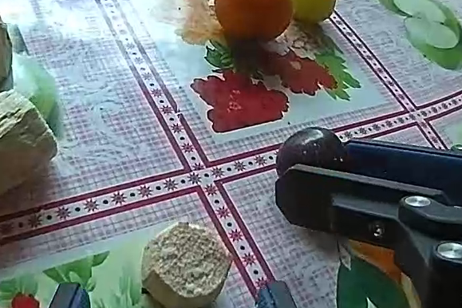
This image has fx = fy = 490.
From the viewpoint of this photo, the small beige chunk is 13.2cm away.
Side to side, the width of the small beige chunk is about 2.5cm.
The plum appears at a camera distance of 16.3cm.
